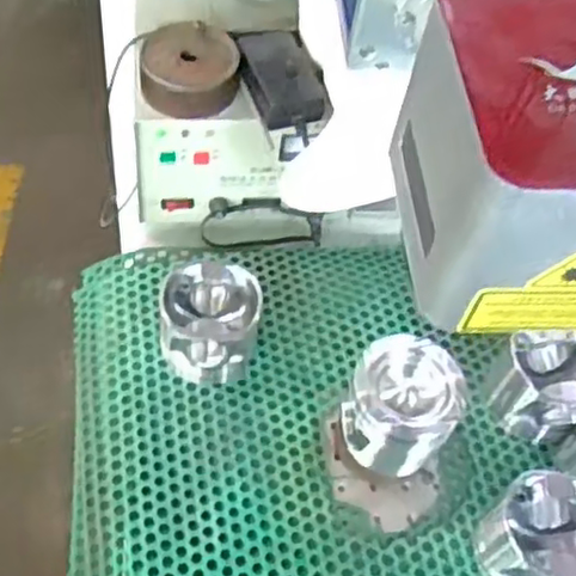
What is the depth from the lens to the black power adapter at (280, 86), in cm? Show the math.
Edge pixels: (265, 30), (299, 128)
Physical span across the view ~ 8.6 cm
Apparent span = sqrt((299 - 265)**2 + (128 - 30)**2) = 104 px
Focal length ~ 800 px
Distance from the camera = focal length * physical span / apparent span = 800 * 8.6 / 104 = 66.2 cm
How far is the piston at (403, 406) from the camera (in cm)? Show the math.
Edge pixels: (400, 333), (400, 478)
Physical span across the view ~ 10.7 cm
Apparent span = 478 - 333 = 145 px
Distance from the camera = focal length * physical span / apparent span = 800 * 10.7 / 145 = 59.0 cm
